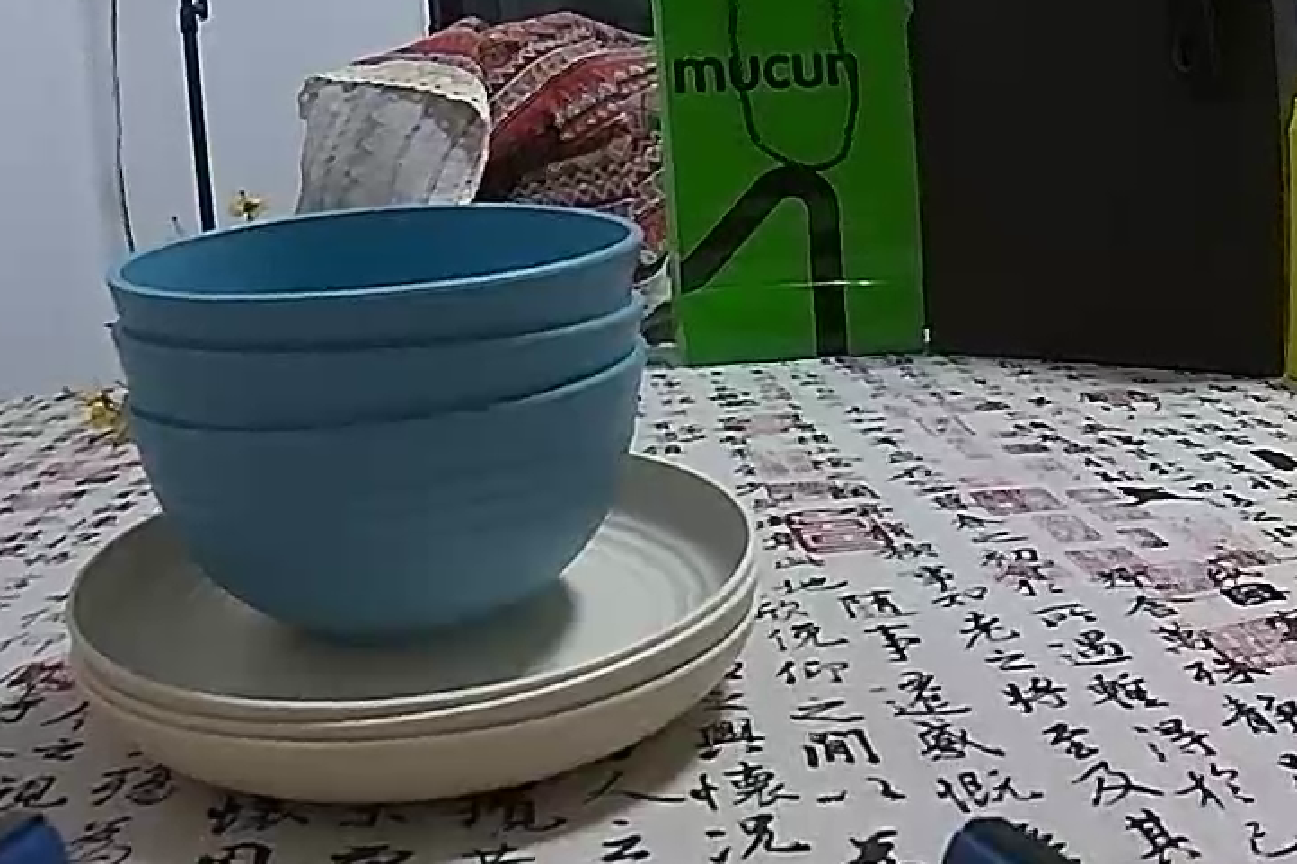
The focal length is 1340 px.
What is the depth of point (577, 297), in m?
0.330
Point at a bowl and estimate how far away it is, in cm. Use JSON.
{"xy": [360, 532], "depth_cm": 33.4}
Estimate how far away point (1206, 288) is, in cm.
76.2
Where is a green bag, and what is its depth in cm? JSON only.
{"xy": [778, 70], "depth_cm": 86.6}
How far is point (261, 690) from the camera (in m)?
0.363
